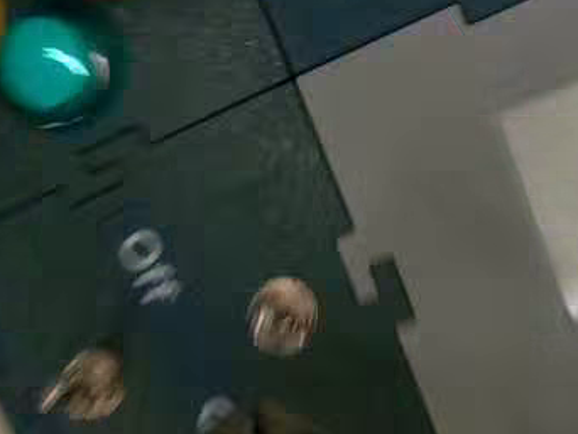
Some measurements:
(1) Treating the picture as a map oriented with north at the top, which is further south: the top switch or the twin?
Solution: the twin
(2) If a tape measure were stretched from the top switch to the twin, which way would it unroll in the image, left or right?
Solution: left
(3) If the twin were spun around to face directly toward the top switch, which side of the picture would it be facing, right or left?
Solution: right
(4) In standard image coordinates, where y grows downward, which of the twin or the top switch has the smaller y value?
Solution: the top switch
